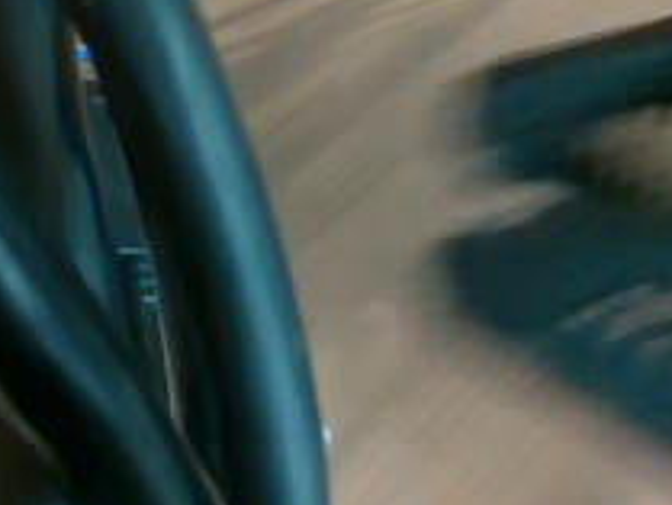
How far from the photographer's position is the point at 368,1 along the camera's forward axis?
0.291 metres

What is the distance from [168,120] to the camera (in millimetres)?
71

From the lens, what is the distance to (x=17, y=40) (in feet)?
0.245

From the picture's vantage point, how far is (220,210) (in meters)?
0.072

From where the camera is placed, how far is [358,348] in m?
0.306

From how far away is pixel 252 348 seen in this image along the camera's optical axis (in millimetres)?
74

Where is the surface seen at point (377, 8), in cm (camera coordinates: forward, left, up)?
(29.3, -1.1, 6.8)

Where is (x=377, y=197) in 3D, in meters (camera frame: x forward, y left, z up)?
(0.304, -0.011, 0.016)

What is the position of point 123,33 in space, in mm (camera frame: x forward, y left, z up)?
(69, 14, 15)

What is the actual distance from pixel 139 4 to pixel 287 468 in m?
0.035

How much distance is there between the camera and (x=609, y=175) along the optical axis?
0.184 metres

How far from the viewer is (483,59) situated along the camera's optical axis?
333 millimetres

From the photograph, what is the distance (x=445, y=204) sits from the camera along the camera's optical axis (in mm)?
327
